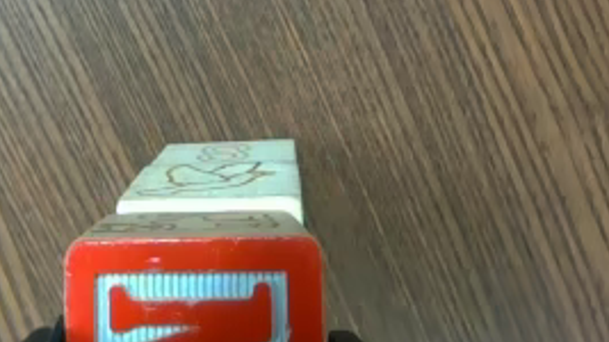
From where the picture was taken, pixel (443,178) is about 0.182 metres away.
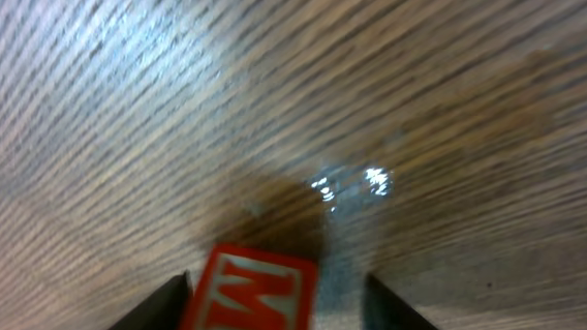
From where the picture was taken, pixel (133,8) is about 0.061 metres away.
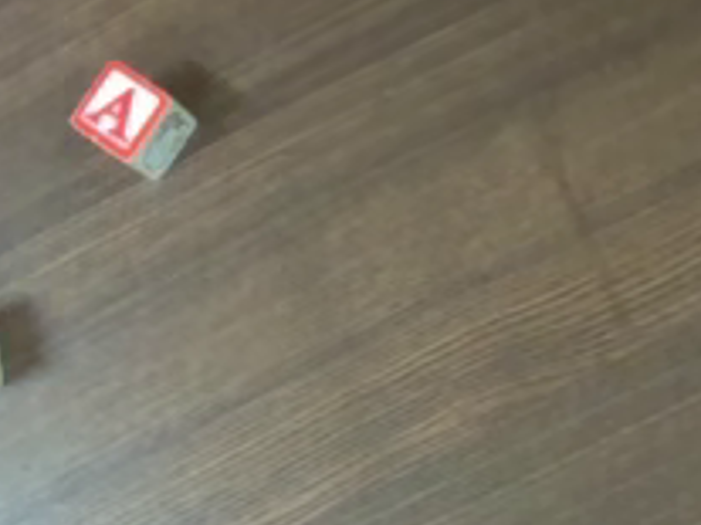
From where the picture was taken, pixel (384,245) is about 0.436 metres away.
